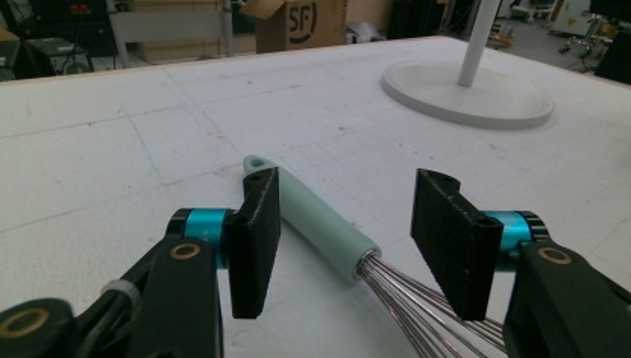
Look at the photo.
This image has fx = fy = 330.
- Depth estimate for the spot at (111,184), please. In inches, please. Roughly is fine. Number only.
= 9
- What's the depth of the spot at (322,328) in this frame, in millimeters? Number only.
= 157
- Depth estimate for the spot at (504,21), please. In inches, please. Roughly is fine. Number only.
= 155
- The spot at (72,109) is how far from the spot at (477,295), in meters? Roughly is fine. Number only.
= 0.38
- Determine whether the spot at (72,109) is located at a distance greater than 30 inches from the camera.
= No
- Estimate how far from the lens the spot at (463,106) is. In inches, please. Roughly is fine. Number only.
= 14
